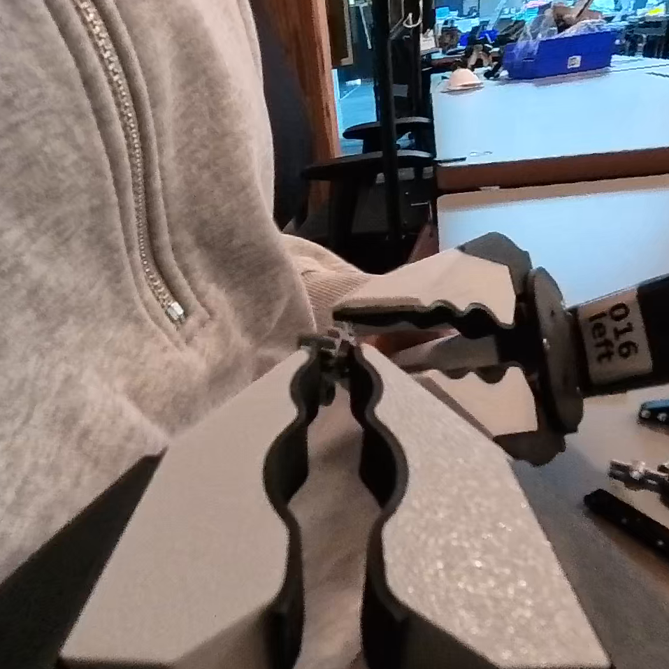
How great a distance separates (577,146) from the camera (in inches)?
32.71

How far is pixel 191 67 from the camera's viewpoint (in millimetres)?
197

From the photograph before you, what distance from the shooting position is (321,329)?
0.956ft

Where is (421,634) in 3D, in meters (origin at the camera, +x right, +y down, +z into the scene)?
(0.011, 0.037, 0.065)

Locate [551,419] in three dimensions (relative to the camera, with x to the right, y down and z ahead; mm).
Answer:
(90, 36, 228)

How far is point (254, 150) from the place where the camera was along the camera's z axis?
8.92 inches

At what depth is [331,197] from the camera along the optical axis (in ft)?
3.614

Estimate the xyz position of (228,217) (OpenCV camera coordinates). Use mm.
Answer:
(-39, -42, 217)

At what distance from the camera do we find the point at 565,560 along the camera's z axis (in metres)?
0.073

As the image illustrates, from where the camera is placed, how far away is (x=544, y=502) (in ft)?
0.273

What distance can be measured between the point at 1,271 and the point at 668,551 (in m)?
0.248

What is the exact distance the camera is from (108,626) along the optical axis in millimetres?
64

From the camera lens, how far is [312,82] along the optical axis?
1.899 m
